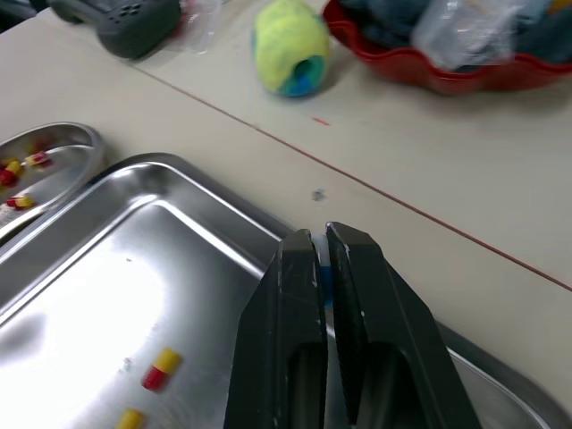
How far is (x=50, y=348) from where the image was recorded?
202 millimetres

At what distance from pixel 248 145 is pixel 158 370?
16.8cm

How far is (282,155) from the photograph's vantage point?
0.260 m

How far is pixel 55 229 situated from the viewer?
0.235m

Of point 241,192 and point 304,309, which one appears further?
point 241,192

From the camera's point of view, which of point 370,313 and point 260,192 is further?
point 260,192

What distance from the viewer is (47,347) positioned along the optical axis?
0.665ft

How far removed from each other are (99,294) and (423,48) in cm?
26.3

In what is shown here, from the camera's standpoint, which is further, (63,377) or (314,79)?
(314,79)

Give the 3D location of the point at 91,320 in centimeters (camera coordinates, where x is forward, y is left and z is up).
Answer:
(20.9, 11.8, -6.3)

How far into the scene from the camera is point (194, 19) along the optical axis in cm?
38.2

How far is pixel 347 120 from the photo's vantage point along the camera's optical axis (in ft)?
0.894

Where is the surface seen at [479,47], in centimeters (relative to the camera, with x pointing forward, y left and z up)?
(21.3, -11.9, 10.4)

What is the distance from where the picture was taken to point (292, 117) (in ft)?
0.935

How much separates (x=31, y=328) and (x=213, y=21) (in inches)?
12.97

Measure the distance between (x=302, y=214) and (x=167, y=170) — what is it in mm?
102

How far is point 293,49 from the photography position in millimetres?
255
